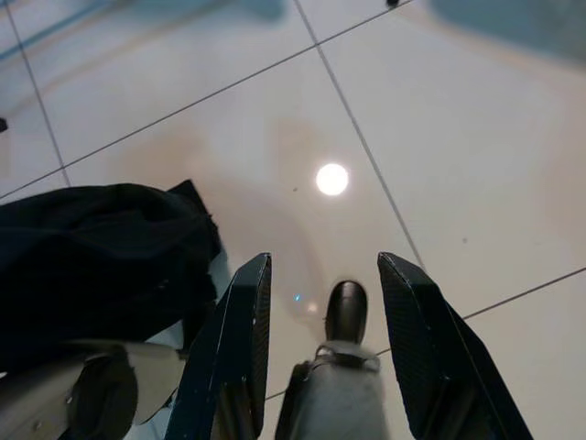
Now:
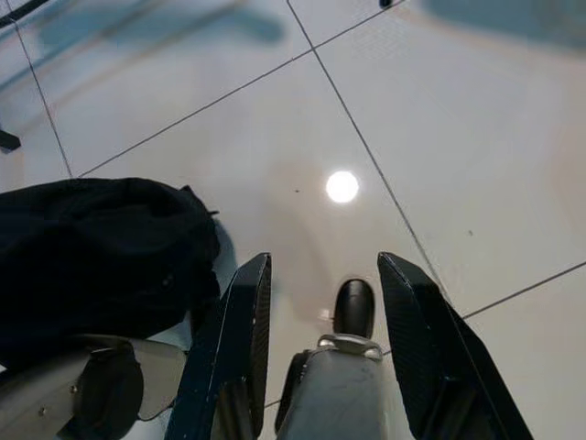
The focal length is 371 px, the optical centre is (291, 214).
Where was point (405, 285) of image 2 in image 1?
on the gripper
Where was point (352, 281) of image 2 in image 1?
[345, 283]
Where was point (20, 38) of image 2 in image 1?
[9, 14]
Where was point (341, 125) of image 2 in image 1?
[342, 124]
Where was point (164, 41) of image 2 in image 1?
[161, 27]
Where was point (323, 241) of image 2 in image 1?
[319, 241]
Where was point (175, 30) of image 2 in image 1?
[173, 16]
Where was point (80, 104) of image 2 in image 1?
[71, 89]
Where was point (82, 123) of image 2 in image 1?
[74, 109]
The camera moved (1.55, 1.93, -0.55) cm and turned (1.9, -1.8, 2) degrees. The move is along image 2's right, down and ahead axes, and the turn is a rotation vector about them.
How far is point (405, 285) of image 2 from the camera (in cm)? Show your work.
Match in image 1: it moves with the camera, so can't triangulate
Estimated depth ≈ 9.1 cm
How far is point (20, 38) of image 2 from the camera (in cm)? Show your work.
Match in image 1: (9, 14)
Lens distortion: small
Without the rotation = (9, 14) rotated by (-1.9, 1.8, -2) degrees = (25, 43)
Shift in x = 25 − 20 = 5 px, too small to triangulate
Estimated depth ≈ 88.1 cm
